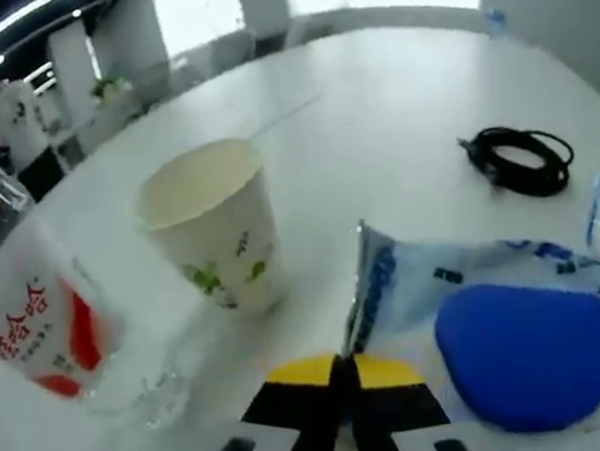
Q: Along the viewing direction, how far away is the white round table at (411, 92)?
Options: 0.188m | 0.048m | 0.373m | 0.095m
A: 0.373m
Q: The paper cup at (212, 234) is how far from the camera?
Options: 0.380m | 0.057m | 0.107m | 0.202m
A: 0.107m
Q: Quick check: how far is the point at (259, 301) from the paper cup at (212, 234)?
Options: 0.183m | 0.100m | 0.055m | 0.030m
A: 0.055m
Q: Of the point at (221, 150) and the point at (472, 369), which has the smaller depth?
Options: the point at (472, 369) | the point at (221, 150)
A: the point at (472, 369)
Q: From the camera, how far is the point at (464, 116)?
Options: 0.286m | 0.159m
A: 0.286m
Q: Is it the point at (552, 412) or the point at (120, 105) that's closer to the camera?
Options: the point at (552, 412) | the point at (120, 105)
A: the point at (552, 412)
